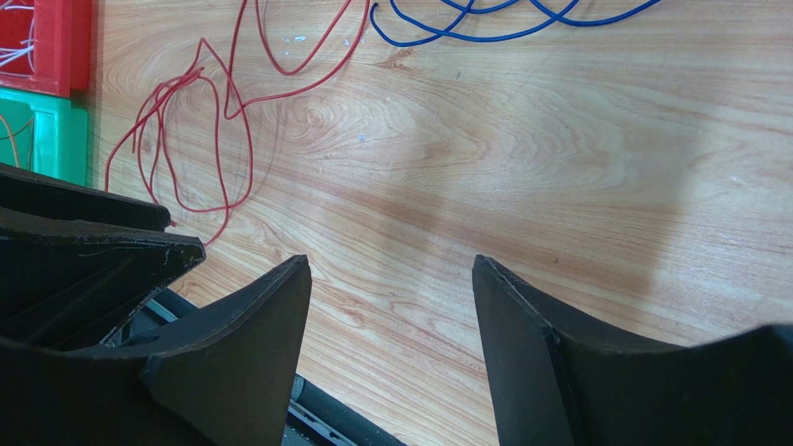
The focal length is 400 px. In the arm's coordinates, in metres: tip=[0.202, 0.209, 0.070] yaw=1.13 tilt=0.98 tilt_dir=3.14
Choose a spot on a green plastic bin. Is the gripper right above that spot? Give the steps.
Green plastic bin: at (56, 134)
Where the gripper would land: (454, 253)
Error right in the image: about -0.390 m
Error up in the image: about 0.097 m
Image right, in the arm's axes = (cos(yaw), sin(yaw)) = (cos(1.13), sin(1.13)) = (0.427, 0.904)
Image up, in the arm's axes = (-sin(yaw), cos(yaw)) = (-0.904, 0.427)
Move = error right * image right + error up * image up = -0.390 * (0.427, 0.904) + 0.097 * (-0.904, 0.427) = (-0.254, -0.311) m
Goal = tip + move = (0.202, 0.209) + (-0.254, -0.311) = (-0.052, -0.102) m
Distance to move = sqrt((-0.254)^2 + (-0.311)^2) = 0.402 m
Lined up (within 0.02 m)? 0.402 >= 0.02, so no
